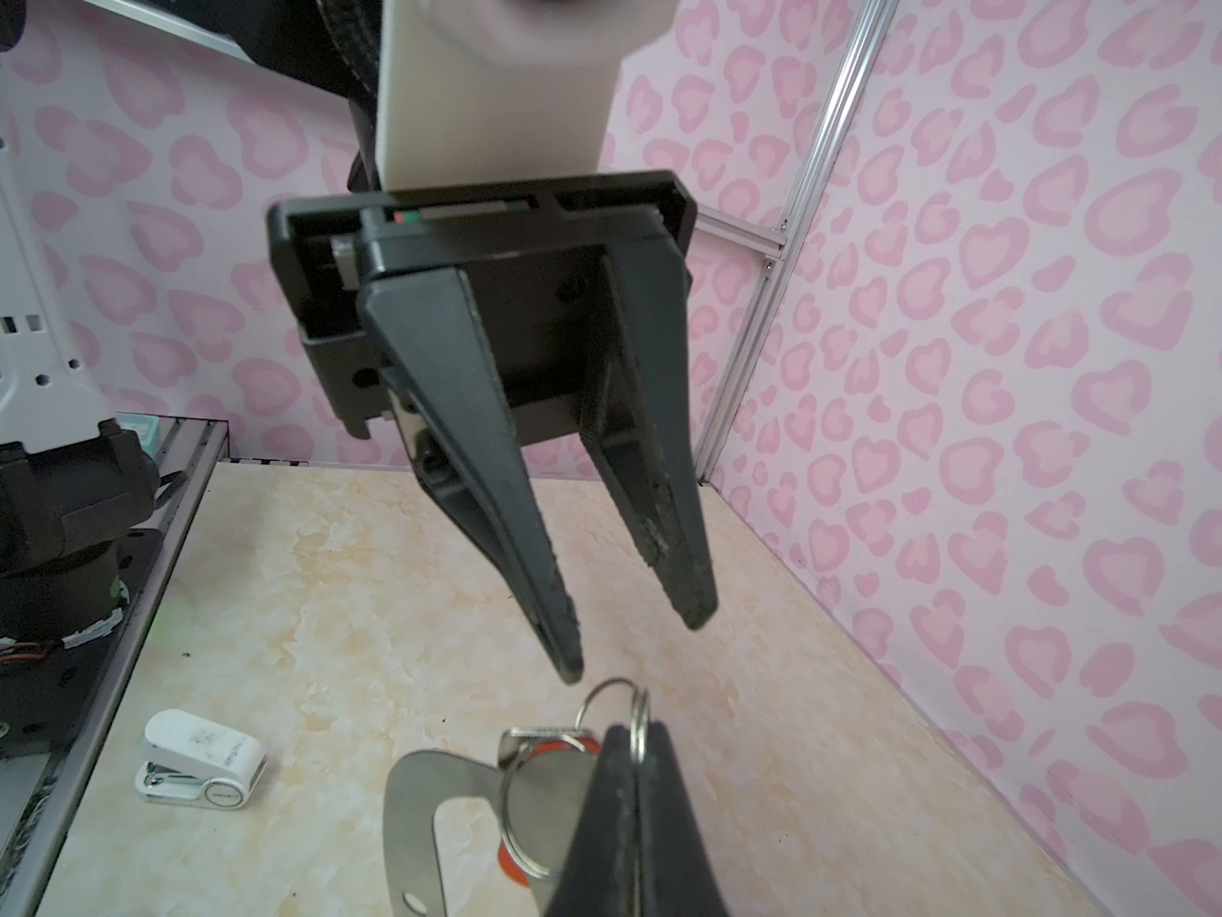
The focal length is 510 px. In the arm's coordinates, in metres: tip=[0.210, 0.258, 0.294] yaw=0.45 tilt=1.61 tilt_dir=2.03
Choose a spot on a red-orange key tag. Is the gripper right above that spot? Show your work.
Red-orange key tag: pixel (546, 746)
Spot straight below the gripper: below the picture
Gap right in the picture: about -0.013 m
Gap up in the picture: about 0.011 m
Picture right, in the arm's axes = (cos(yaw), sin(yaw)) = (cos(0.45), sin(0.45)) = (0.900, 0.435)
Picture up, in the arm's axes = (-sin(yaw), cos(yaw)) = (-0.435, 0.900)
Move = gap right * picture right + gap up * picture up = -0.013 * (0.900, 0.435) + 0.011 * (-0.435, 0.900) = (-0.016, 0.004) m
Target = tip + move = (0.210, 0.258) + (-0.016, 0.004) = (0.194, 0.262) m
Distance to move = sqrt((-0.016)^2 + 0.004^2) = 0.016 m
Lined up (within 0.02 m)? 0.016 < 0.02, so yes
